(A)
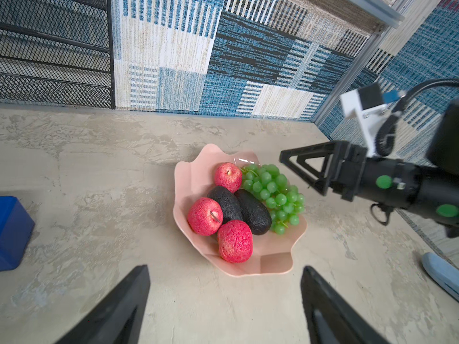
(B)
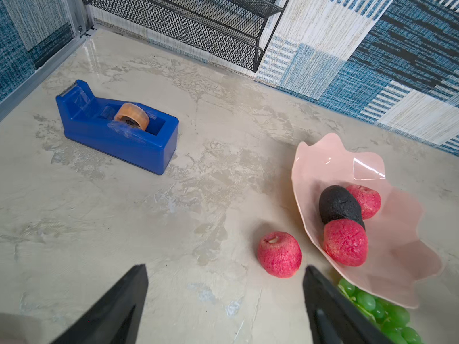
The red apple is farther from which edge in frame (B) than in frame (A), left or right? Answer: Left.
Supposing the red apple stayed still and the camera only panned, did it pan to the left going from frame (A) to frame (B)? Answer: Yes.
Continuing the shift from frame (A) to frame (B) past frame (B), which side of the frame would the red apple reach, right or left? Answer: Right.
